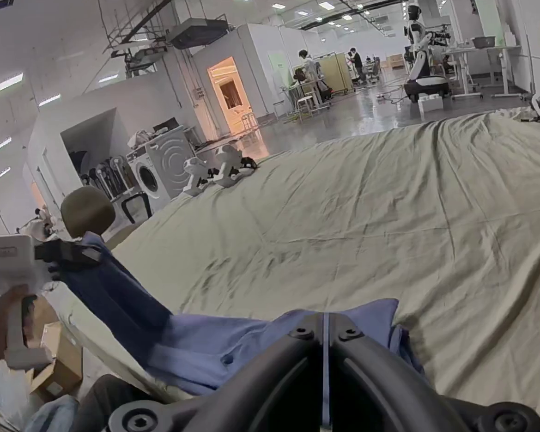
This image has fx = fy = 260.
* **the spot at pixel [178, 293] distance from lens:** 57.9 cm
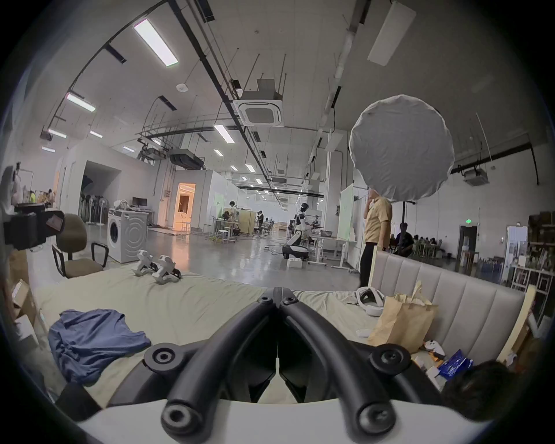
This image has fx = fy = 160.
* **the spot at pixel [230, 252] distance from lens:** 443.5 cm
